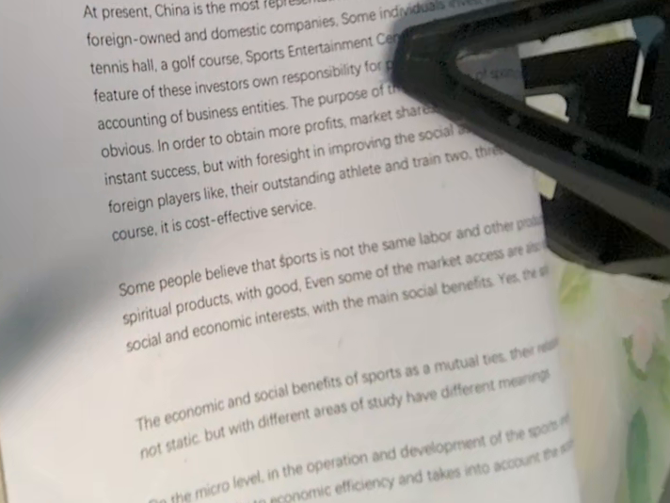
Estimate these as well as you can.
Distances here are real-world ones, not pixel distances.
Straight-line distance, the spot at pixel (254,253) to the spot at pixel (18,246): sixty-four millimetres.
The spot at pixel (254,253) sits one hundred seventy-two millimetres from the camera.
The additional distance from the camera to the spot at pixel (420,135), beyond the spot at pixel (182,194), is twenty-eight millimetres.
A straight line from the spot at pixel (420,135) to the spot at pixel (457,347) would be fifty-six millimetres long.
